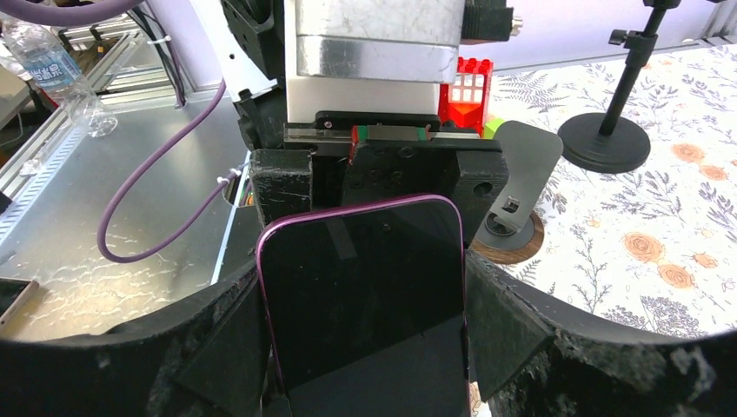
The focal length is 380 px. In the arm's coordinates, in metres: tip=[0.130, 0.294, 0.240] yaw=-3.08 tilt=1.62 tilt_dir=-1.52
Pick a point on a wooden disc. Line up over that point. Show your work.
Wooden disc: at (515, 258)
Spot straight below the gripper: (370, 258)
Gap right in the image ~ 0.128 m
Gap up in the image ~ 0.150 m
Image right, in the arm's axes = (cos(yaw), sin(yaw)) = (cos(-3.08), sin(-3.08)) = (-0.998, -0.062)
Image up, in the arm's axes = (-sin(yaw), cos(yaw)) = (0.062, -0.998)
Move = gap right * image right + gap up * image up = 0.128 * (-0.998, -0.062) + 0.150 * (0.062, -0.998) = (-0.118, -0.158) m
New position = tip + move = (0.130, 0.294) + (-0.118, -0.158) = (0.012, 0.136) m
Length of the move = sqrt((-0.118)**2 + (-0.158)**2) = 0.197 m
Lined up before moving (within 0.02 m)? 0.197 >= 0.02, so no
